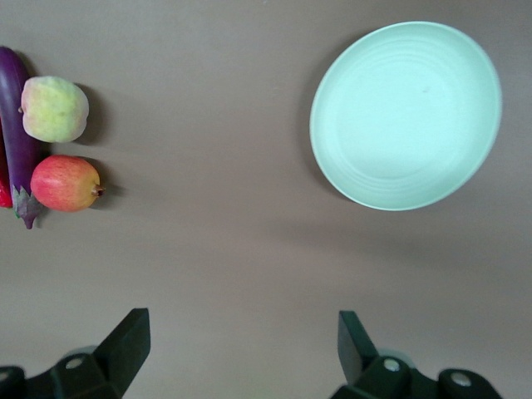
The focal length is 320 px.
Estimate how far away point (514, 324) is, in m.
0.498
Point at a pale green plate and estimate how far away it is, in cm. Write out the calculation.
Pixel: (406, 115)
Opposite edges: (350, 46), (461, 185)
Apparent size = √((461 − 350)² + (185 − 46)²) = 178 px
Actual size ≈ 22.6 cm
Distance from the camera = focal length × actual size ÷ apparent size = 320 × 22.6 ÷ 178 = 40.6 cm
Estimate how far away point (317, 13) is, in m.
0.382
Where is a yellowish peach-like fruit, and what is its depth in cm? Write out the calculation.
Pixel: (54, 108)
Opposite edges: (54, 76), (54, 142)
Apparent size = 142 − 76 = 66 px
Actual size ≈ 7.8 cm
Distance from the camera = focal length × actual size ÷ apparent size = 320 × 7.8 ÷ 66 = 37.8 cm
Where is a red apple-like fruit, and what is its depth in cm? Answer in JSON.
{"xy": [66, 184], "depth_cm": 40.3}
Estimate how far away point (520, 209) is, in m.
0.440
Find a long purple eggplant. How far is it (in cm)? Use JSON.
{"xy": [17, 133], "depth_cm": 41.6}
